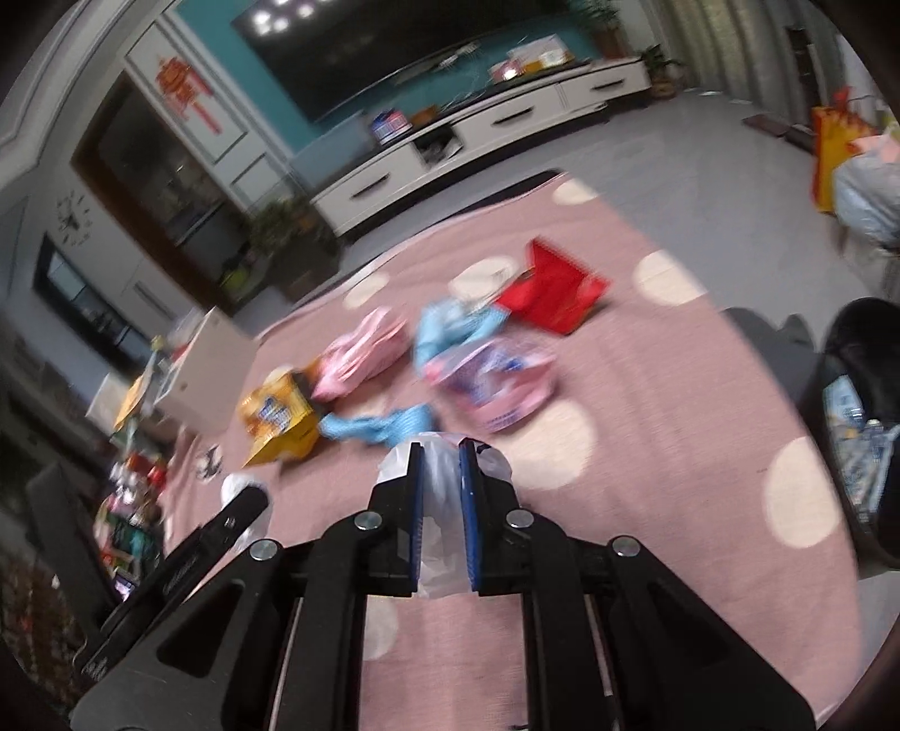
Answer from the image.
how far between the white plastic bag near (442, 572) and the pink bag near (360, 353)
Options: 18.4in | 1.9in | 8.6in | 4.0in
8.6in

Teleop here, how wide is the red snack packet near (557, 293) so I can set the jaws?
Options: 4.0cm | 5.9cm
5.9cm

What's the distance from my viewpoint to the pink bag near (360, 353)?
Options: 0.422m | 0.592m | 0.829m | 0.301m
0.301m

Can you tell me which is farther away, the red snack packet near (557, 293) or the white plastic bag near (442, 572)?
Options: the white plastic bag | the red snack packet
the red snack packet

